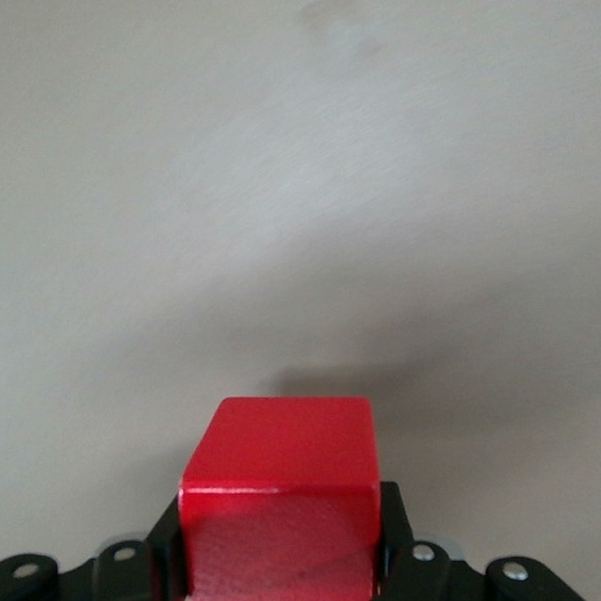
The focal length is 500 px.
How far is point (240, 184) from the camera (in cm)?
19.3
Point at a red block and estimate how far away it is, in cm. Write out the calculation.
Location: (281, 483)
Edge pixels: (181, 510), (379, 510)
Size in the image = 379 - 181 = 198 px
Actual size ≈ 4.8 cm
Depth = focal length · actual size / size in the image = 500 · 4.8 / 198 = 12.1 cm
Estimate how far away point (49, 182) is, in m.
0.195
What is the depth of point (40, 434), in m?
0.213
